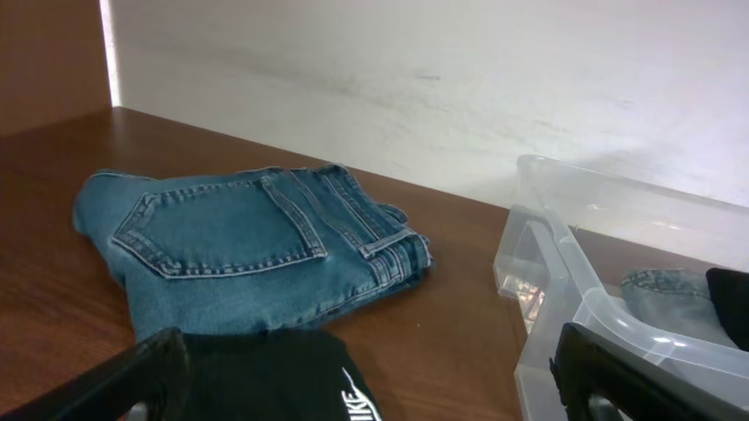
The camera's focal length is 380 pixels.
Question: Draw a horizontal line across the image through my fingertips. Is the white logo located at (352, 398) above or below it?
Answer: below

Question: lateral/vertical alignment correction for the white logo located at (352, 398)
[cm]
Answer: 1.4 to the left, 13.9 down

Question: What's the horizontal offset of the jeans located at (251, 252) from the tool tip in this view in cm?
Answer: 10.2 to the left

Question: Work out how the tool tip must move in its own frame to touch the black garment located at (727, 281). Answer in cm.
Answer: 33.9 to the right, 14.8 down, 22.7 forward

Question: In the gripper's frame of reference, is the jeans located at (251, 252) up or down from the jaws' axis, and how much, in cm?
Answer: 9.4 down

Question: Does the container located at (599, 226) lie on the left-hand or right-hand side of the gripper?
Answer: right

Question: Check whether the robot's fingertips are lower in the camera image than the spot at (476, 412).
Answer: no

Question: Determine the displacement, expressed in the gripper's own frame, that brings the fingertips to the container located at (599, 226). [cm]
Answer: 25.2 to the right, 13.0 down, 30.5 forward

